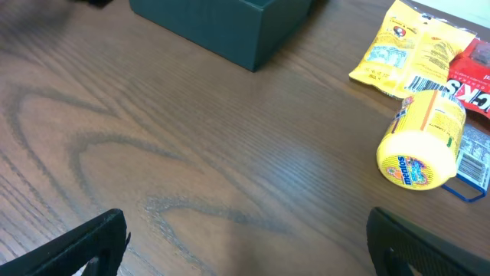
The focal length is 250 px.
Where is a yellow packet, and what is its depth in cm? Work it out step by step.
Position in the image: (419, 42)
Opposite edges: (376, 34), (447, 74)
Size in pixels = √((447 - 376)² + (74 - 34)²) = 81 px
Physical size ≈ 9.8 cm
Distance from the camera = focal length × physical size / size in pixels = 250 × 9.8 / 81 = 30.2 cm
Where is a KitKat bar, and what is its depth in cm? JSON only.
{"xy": [468, 83], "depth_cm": 30.1}
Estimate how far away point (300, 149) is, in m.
0.249
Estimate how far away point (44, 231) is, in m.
0.181
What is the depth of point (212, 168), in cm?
22.5
